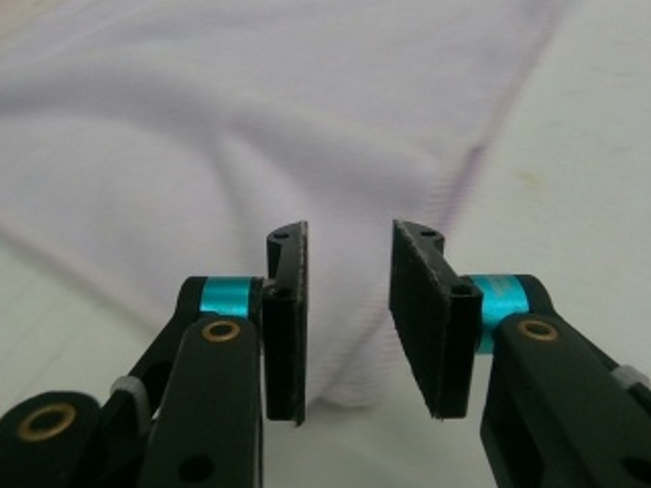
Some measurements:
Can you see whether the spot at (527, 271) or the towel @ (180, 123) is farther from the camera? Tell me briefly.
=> Of the spot at (527, 271) and the towel @ (180, 123), the camera is farther from the towel @ (180, 123).
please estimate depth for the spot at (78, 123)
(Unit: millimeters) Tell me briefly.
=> The spot at (78, 123) has a depth from the camera of 247 millimeters.
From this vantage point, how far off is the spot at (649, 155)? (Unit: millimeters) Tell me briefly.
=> Seen from the camera, the spot at (649, 155) lies at a depth of 168 millimeters.
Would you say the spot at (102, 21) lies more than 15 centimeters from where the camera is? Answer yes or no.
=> Yes
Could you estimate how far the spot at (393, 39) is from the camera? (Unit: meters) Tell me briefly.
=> The camera is separated from the spot at (393, 39) by 0.239 meters.
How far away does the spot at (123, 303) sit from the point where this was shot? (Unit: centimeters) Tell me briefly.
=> The spot at (123, 303) is at a depth of 16.7 centimeters.
